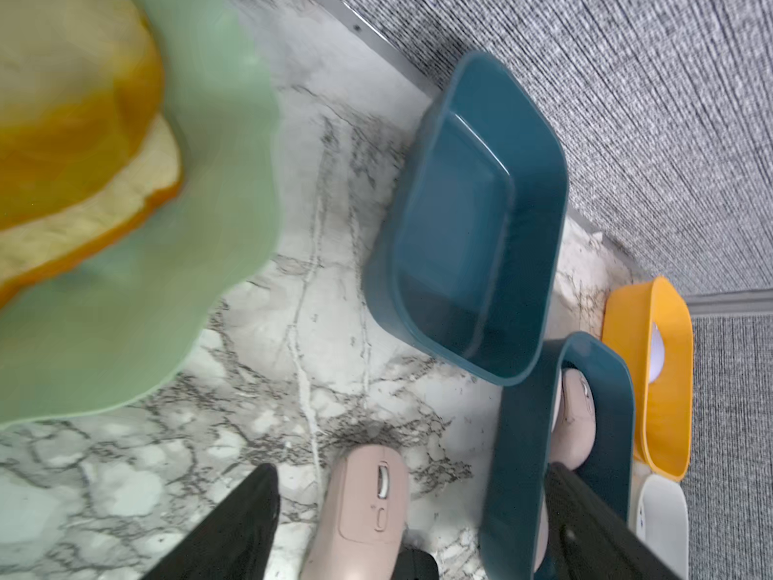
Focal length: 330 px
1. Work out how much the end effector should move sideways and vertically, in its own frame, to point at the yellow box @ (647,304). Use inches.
12.1 in right and 4.4 in down
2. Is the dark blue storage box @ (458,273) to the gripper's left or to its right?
right
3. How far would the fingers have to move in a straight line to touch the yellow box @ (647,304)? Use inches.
about 17.6 in
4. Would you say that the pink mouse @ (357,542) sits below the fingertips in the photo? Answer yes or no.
yes
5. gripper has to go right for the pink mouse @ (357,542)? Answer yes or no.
no
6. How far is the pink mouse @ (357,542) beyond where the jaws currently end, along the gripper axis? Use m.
about 0.057 m
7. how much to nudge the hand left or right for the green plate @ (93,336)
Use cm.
13.7 cm left
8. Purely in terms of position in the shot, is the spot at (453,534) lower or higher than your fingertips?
lower
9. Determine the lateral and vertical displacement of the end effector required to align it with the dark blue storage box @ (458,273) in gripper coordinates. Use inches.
2.1 in right and 1.5 in down
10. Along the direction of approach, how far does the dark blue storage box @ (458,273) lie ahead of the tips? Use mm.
about 226 mm
